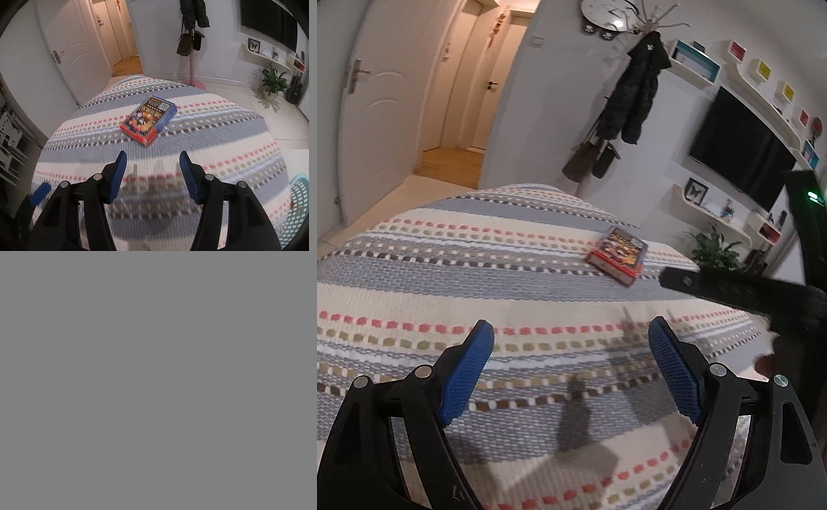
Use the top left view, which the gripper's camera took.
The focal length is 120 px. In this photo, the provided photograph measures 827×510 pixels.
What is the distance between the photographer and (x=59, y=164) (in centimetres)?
18.7

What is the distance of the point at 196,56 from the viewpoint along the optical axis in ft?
4.222

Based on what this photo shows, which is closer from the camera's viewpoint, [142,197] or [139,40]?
[142,197]

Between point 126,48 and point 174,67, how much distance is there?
1.995 m

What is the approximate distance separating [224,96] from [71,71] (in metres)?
2.014

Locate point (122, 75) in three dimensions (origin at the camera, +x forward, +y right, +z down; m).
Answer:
(2.107, -0.607, -0.972)

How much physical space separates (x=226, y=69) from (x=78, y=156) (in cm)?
177.6

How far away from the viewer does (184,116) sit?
0.704 feet

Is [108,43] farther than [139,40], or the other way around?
[108,43]

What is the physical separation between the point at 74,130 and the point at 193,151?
263 mm

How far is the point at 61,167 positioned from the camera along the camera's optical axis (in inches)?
7.19

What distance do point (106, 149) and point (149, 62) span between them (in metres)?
1.648

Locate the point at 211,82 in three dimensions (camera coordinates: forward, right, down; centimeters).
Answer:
(149.0, 82.4, -61.9)

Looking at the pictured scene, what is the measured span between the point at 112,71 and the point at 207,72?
6.092 ft

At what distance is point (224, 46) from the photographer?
104.7 cm

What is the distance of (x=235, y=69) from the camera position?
3.994 ft

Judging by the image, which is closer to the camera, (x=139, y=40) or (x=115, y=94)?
(x=115, y=94)

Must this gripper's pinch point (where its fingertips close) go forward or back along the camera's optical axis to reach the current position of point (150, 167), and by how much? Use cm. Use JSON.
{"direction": "forward", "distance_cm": 3.8}

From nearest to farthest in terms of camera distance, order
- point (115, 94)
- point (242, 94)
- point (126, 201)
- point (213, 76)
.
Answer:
point (126, 201), point (115, 94), point (242, 94), point (213, 76)

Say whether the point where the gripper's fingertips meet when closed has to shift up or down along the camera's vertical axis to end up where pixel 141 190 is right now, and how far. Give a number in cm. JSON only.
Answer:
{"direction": "down", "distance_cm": 5.3}

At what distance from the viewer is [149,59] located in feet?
4.900

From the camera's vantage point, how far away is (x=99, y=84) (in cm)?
181.4

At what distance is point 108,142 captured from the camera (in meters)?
0.205

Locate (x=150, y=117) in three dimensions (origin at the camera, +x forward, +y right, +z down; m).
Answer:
(0.192, -0.005, -0.013)

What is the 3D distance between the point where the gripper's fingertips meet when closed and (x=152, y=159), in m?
0.047

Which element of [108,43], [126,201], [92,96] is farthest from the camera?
[108,43]

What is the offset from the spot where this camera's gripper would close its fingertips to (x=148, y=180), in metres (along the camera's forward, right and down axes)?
(0.027, -0.008, 0.040)
